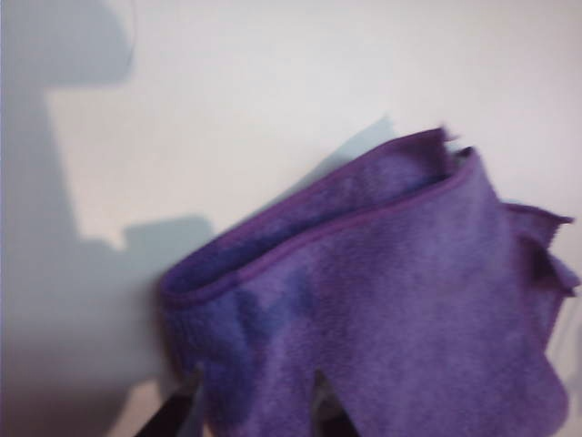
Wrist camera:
Find the distance between the cloth at x=383, y=309 and the camera. Report lengths in metres. about 0.166 m
Of the spot at pixel x=492, y=347 and the spot at pixel x=59, y=83, which has the smaller depth? the spot at pixel x=59, y=83
Which of the spot at pixel x=171, y=269 or the spot at pixel x=400, y=33 is the shorter distance from the camera? the spot at pixel x=171, y=269
Estimate how far from the lens the spot at pixel x=165, y=72 is. Report lengths in metres. about 0.132 m
Quick one: depth of the spot at pixel x=115, y=166 in metres? about 0.127 m
Is the spot at pixel x=5, y=326 at less than 0.07 m from the camera? Answer yes or no. no
Measure how far the cloth at x=383, y=309 and the spot at pixel x=5, y=326 are from each other. Report lengths in metres. about 0.127 m
Distance, the spot at pixel x=171, y=269 to the spot at pixel x=59, y=83 in metres? about 0.063 m
